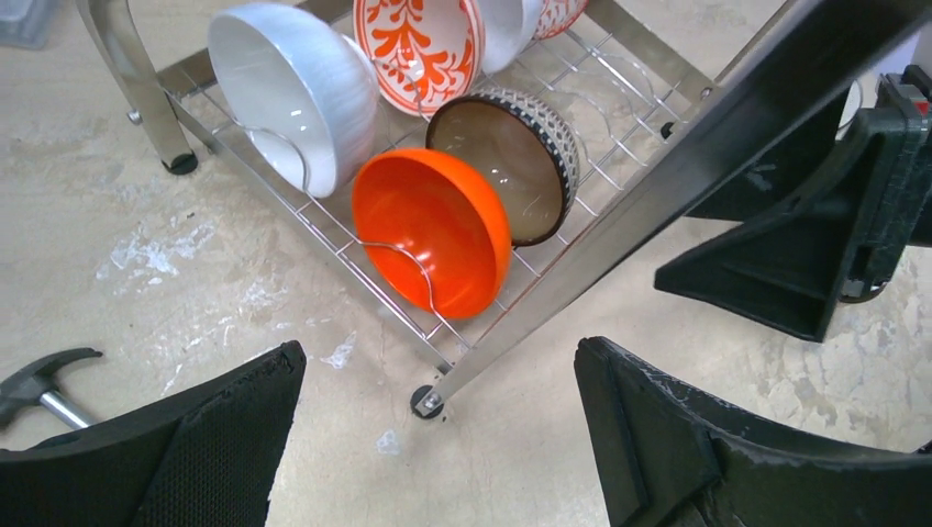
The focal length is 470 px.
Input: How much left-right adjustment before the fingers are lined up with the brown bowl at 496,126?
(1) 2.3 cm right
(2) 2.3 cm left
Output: 1
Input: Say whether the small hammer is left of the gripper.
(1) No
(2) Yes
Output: 2
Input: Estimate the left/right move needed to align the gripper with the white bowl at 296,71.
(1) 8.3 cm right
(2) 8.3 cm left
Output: 2
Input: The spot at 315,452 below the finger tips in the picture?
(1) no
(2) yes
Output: 2
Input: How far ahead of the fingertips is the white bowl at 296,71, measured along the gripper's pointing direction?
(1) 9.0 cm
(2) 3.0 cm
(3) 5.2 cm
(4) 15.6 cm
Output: 4
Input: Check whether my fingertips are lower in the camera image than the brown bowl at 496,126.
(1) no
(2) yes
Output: 2
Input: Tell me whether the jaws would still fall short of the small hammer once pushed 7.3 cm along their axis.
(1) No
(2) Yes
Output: 1
